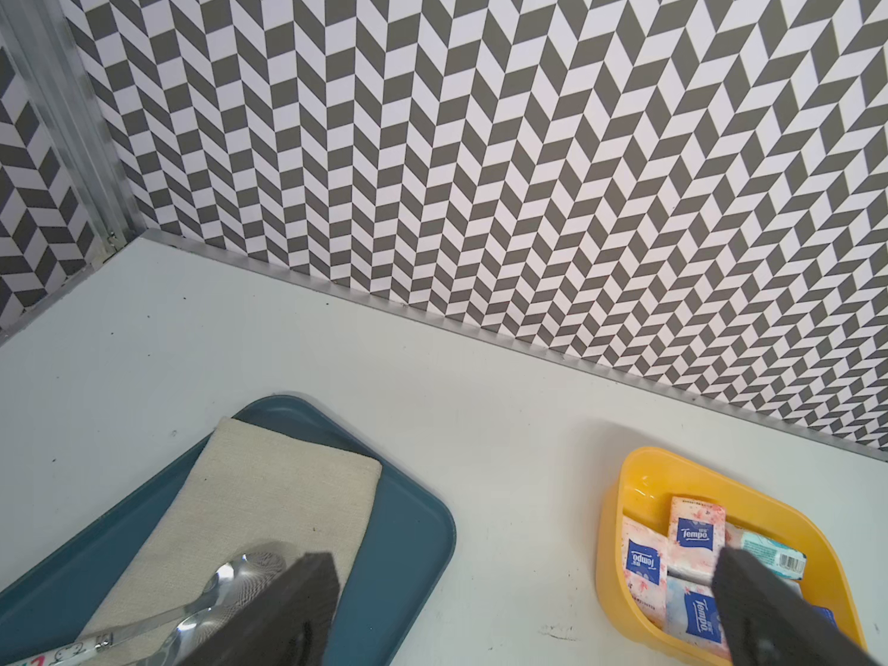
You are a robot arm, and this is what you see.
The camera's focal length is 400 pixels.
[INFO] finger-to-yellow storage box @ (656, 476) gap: 38.5 cm
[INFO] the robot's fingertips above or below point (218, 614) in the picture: above
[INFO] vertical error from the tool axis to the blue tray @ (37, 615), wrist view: down 18.6 cm
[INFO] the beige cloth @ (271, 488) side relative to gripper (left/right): left
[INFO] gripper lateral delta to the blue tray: left 30.2 cm
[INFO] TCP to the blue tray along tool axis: 8.9 cm
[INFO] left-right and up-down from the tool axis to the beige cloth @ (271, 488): left 18.9 cm / down 17.6 cm
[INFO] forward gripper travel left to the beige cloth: 17.6 cm
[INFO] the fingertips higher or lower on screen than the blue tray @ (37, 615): higher
